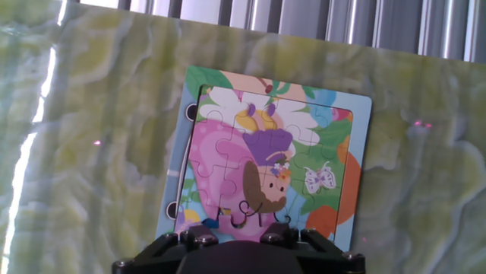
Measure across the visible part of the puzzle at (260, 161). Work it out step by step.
True size ~ 14.7 cm
Edges: (174, 148), (359, 177)
Size in pixels = sqrt((359 - 174)**2 + (177 - 148)**2) = 187 px
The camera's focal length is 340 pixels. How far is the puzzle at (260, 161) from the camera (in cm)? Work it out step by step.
Distance from the camera = focal length * true size / size in pixels = 340 * 14.7 / 187 = 26.7 cm
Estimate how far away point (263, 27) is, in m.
0.281
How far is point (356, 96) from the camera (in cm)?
27.4
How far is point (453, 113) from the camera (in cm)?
28.1
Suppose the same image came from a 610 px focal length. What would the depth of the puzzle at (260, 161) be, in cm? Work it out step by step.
Distance from the camera = focal length * true size / size in pixels = 610 * 14.7 / 187 = 48.0 cm
